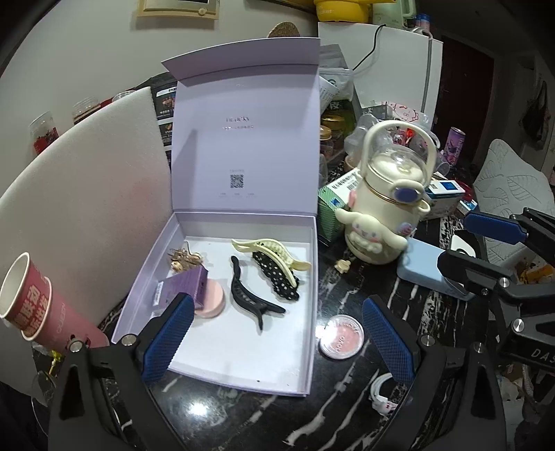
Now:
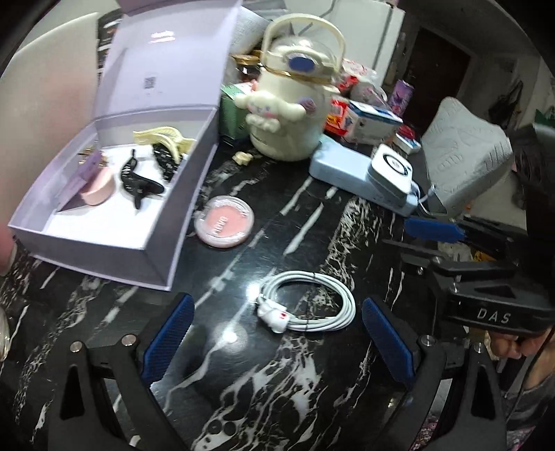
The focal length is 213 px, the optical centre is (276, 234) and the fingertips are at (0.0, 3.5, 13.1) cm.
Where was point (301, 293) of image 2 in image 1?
[395, 384]
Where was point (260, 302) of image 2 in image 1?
[373, 398]
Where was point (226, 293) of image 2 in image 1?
[347, 392]
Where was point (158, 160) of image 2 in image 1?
[264, 270]
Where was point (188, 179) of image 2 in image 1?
[311, 305]
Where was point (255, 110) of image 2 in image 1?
[360, 232]
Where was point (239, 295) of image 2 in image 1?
[356, 393]
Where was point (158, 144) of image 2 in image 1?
[262, 254]
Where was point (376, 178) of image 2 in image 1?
[449, 280]
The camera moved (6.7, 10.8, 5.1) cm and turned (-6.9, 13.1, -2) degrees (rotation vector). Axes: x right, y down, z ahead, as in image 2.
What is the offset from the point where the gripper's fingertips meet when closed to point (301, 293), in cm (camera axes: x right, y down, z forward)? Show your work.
Same point in image 1: (395, 384)
Lens distortion: too large to triangulate
Estimated depth ~ 17.1 cm
Right of the camera ~ 2.1 cm
Down from the camera ~ 4.9 cm
Offset = (right, down, depth) - fingertips = (2.1, 4.9, 17.1) - (0.0, 3.5, 13.1) = (2.1, 1.4, 4.0) cm
Is that point where the fingertips would close? no
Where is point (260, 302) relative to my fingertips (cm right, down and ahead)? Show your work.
Same point in image 1: (373, 398)
Lens distortion: too large to triangulate
Estimated depth ~ 14.5 cm
Right of the camera ~ -1.1 cm
Down from the camera ~ 4.8 cm
Offset = (right, down, depth) - fingertips = (-1.1, 4.8, 14.5) - (0.0, 3.5, 13.1) = (-1.1, 1.3, 1.4) cm
Is that point where the fingertips would close? maybe
